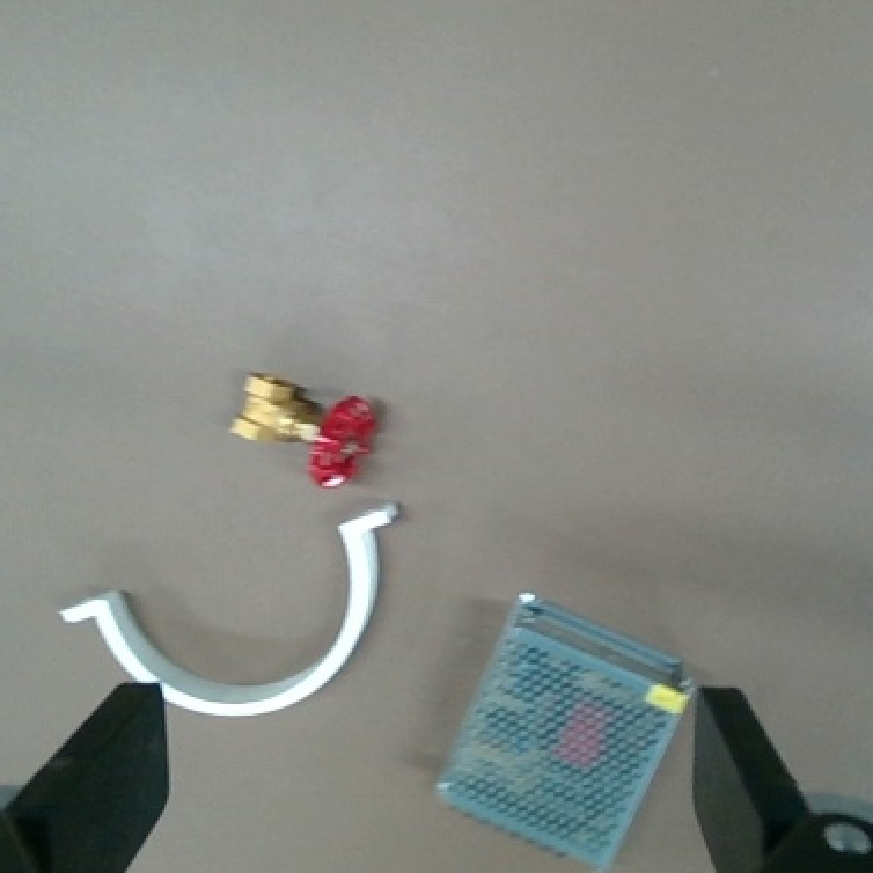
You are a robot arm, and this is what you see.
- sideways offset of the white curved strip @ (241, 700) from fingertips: left: 13.1 cm
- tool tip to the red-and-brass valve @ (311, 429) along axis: 32.4 cm
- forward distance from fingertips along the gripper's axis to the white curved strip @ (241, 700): 33.9 cm
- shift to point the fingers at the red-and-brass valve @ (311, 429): left: 8.5 cm and up: 1.6 cm
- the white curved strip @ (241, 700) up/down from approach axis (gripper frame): down: 14.3 cm
